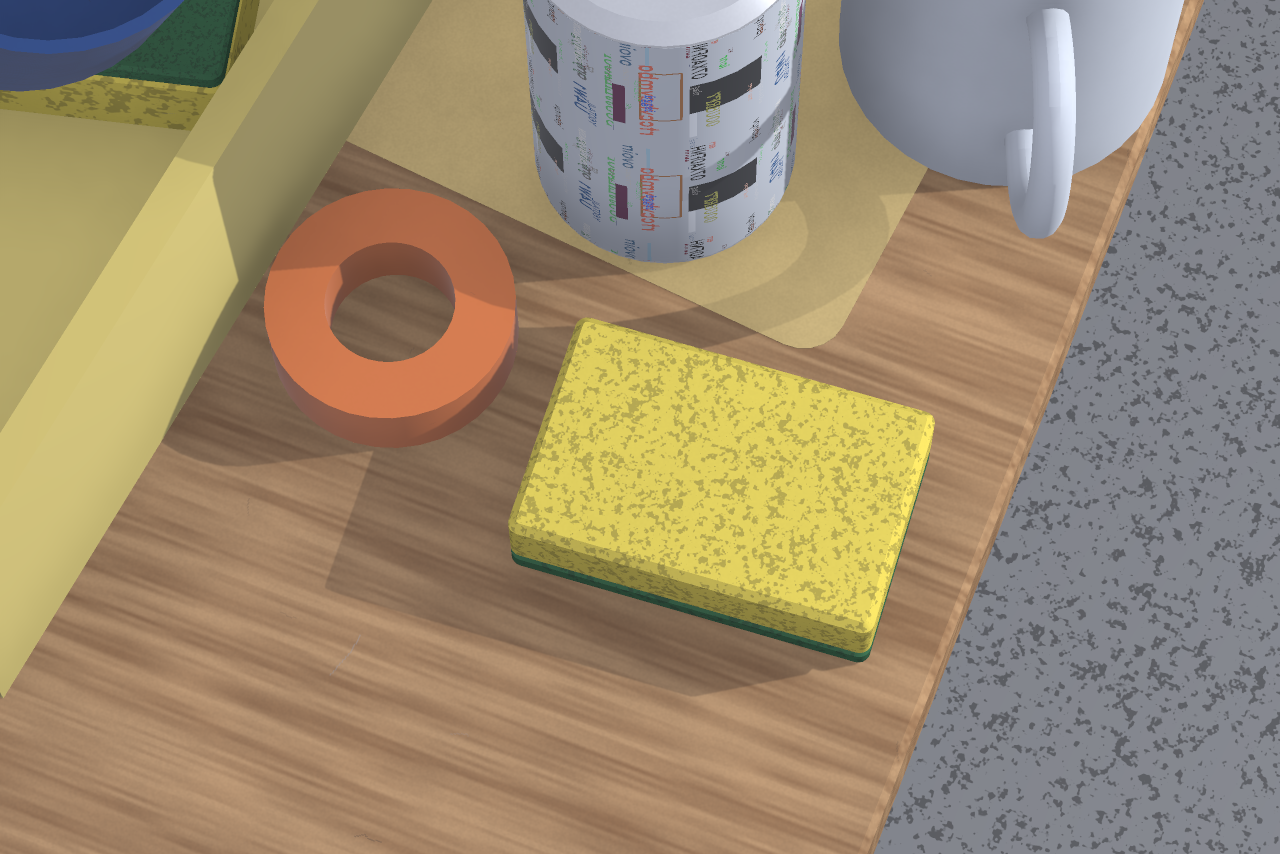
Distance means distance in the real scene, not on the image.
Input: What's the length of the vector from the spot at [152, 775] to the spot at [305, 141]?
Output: 0.160 m
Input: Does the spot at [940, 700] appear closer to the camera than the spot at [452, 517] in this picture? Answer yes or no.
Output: no
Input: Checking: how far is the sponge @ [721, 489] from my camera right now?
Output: 0.891 m
